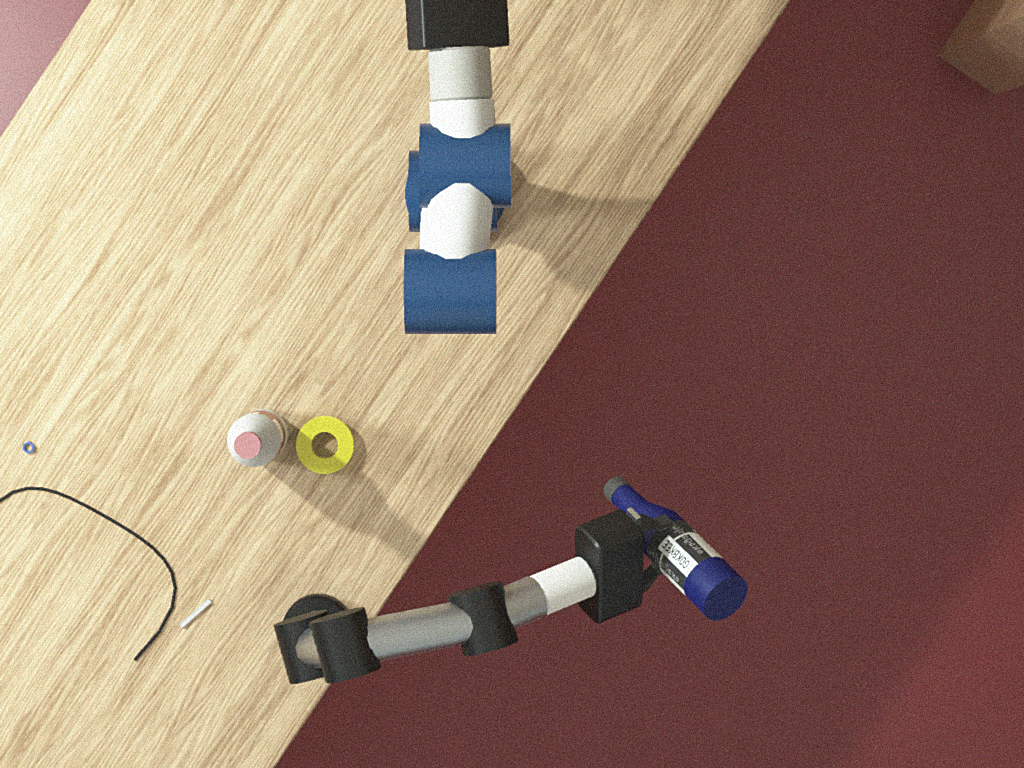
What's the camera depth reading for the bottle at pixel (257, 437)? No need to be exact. 373 cm
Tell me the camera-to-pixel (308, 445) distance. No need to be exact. 394 cm
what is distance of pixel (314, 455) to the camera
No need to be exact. 394 cm
